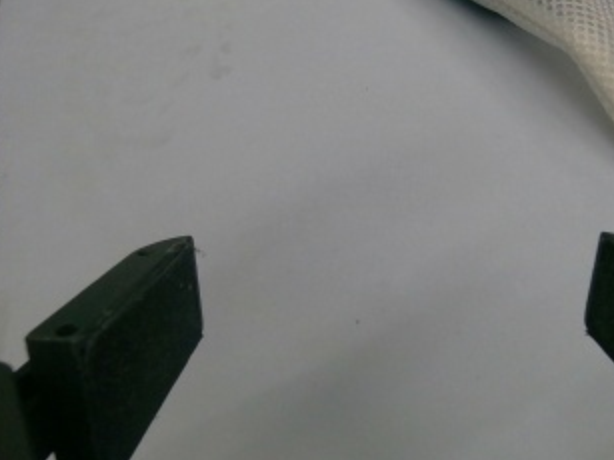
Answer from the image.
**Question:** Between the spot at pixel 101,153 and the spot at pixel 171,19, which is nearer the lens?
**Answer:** That would be the spot at pixel 101,153.

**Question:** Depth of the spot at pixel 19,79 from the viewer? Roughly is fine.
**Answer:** Roughly 260 mm.

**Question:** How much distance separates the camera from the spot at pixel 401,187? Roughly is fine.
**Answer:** About 175 mm.

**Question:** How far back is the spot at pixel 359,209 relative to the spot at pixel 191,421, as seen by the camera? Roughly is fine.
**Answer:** Approximately 34 mm.

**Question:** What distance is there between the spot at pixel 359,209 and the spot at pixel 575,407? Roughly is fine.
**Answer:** That's roughly 98 mm.

